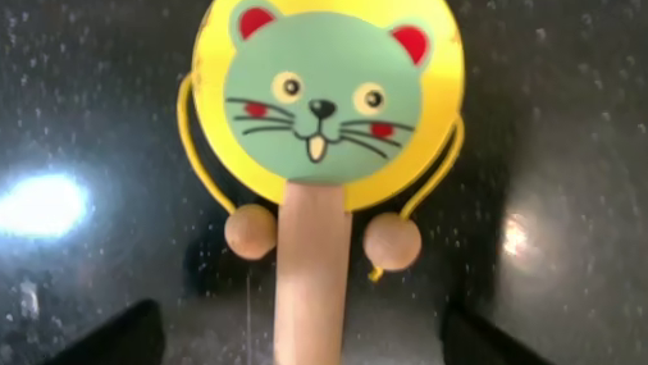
the rattle drum at 324,82 depth from viewpoint = 75 mm
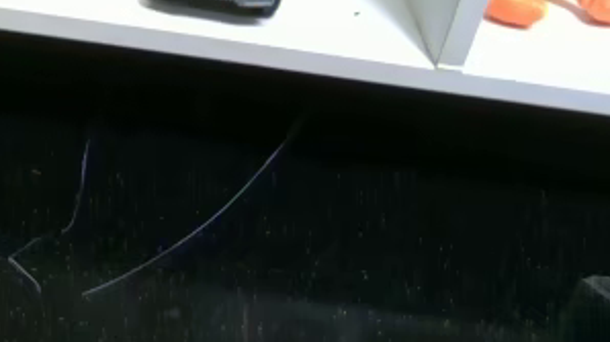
the spot at 95,254 depth from viewpoint = 300 mm
